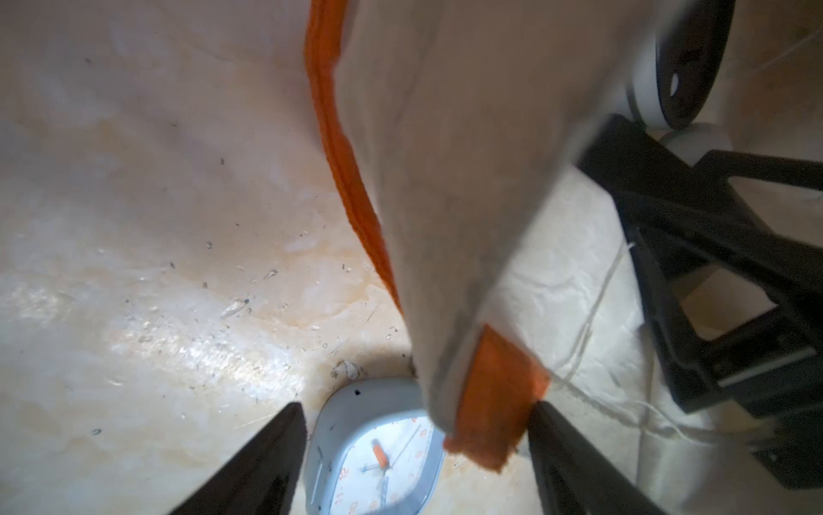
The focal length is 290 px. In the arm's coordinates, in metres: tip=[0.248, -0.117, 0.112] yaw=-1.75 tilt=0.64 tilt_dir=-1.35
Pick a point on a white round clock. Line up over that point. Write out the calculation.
White round clock: at (375, 446)
Going straight down, the gripper lands at: (321, 308)
Gap right in the image ≈ 0.020 m
Gap up in the image ≈ -0.084 m
Image right, in the arm's axes = (cos(yaw), sin(yaw)) = (cos(-1.75), sin(-1.75)) = (-0.178, -0.984)
Image up, in the arm's axes = (-sin(yaw), cos(yaw)) = (0.984, -0.178)
Move = gap right × image right + gap up × image up = 0.020 × (-0.178, -0.984) + (-0.084) × (0.984, -0.178) = (-0.086, -0.005) m
Goal = tip + move = (0.248, -0.117) + (-0.086, -0.005) = (0.162, -0.122) m
Length of the move = √((-0.086)² + (-0.005)²) = 0.086 m
Lined up to begin with (within 0.02 m)? 0.086 ≥ 0.02, so no
